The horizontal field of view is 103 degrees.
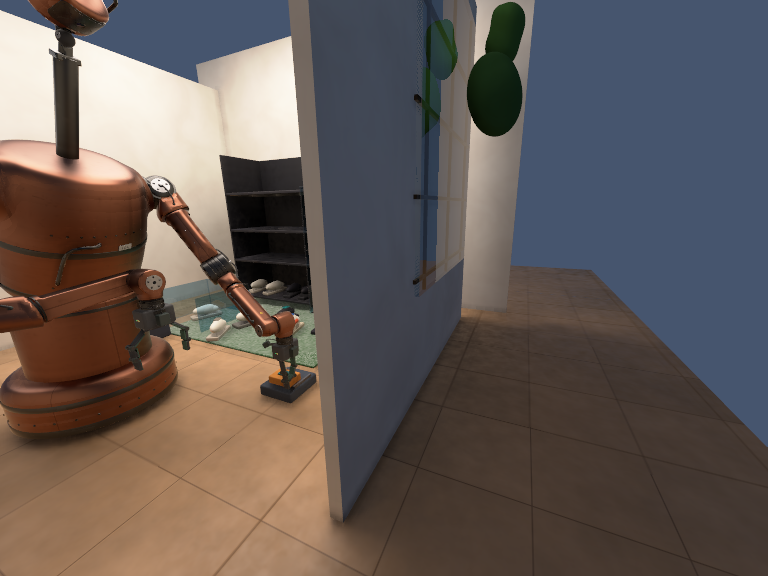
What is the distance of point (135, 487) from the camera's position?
0.89 m

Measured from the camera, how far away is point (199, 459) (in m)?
0.98

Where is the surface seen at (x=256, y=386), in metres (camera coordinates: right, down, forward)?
(-0.577, 0.446, 1.381)

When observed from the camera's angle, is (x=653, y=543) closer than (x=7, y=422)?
Yes

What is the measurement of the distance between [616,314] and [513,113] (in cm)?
176.0

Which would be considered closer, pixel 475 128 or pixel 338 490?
pixel 338 490

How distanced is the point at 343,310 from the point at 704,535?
3.351 ft

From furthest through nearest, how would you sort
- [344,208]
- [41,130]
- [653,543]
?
[41,130]
[653,543]
[344,208]

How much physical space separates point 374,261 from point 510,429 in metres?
0.80

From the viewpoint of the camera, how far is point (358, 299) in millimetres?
743

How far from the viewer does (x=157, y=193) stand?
1.16 metres

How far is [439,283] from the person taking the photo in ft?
4.90

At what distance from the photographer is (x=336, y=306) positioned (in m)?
0.65

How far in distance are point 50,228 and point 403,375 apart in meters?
1.18

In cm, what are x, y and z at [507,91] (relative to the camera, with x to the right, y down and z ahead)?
(46.7, -74.4, 115.4)

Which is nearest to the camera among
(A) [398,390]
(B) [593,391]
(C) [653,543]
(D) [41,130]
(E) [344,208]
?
(E) [344,208]

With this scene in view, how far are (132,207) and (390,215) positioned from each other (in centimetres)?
89.4

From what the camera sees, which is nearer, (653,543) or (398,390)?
(653,543)

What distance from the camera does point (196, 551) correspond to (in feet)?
2.36

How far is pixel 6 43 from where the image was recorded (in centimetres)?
169.9

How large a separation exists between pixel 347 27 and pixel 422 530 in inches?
44.73

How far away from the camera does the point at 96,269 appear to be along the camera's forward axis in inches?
40.53

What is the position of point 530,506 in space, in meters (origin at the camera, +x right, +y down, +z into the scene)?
(0.390, 0.582, 0.812)
